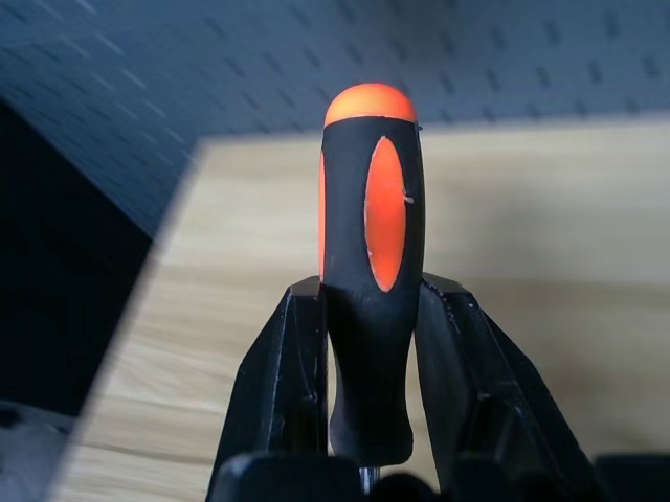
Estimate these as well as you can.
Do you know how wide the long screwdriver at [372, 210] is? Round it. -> 2 cm
